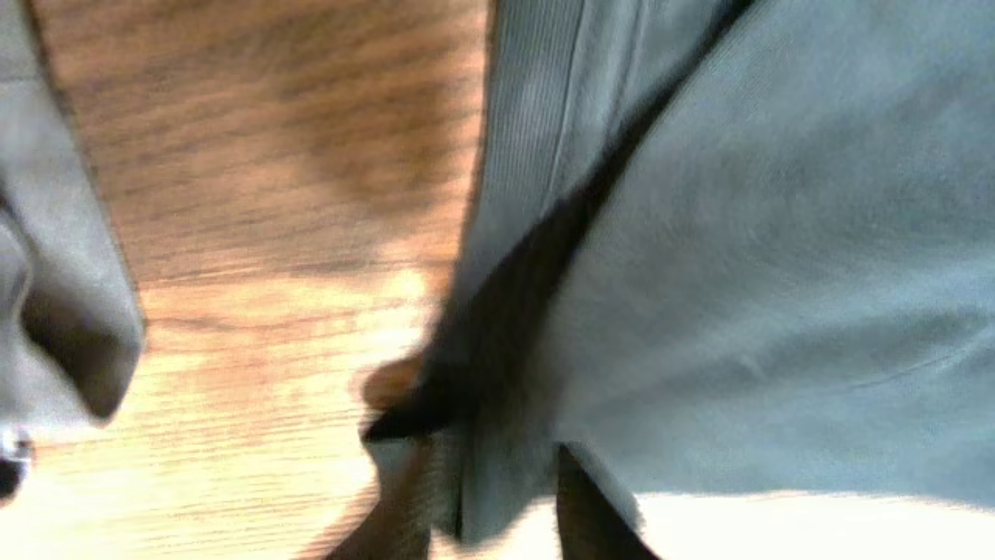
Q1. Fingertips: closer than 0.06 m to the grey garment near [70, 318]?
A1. Nope

